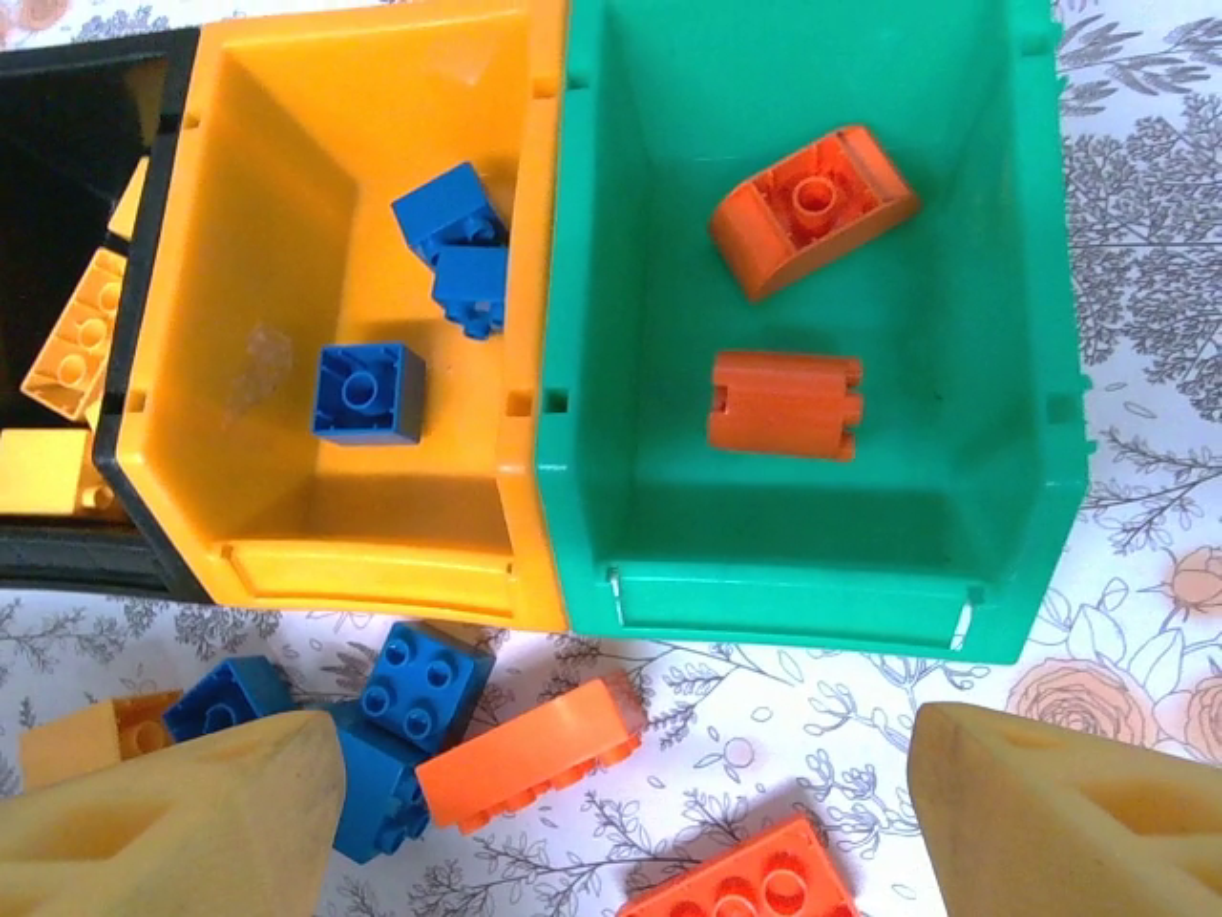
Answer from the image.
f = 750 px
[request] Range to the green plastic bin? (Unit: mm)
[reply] 228 mm
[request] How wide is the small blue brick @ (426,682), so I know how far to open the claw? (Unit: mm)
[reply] 35 mm
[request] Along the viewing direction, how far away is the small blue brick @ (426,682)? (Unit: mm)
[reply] 232 mm
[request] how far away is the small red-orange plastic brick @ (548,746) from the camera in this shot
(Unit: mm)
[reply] 212 mm
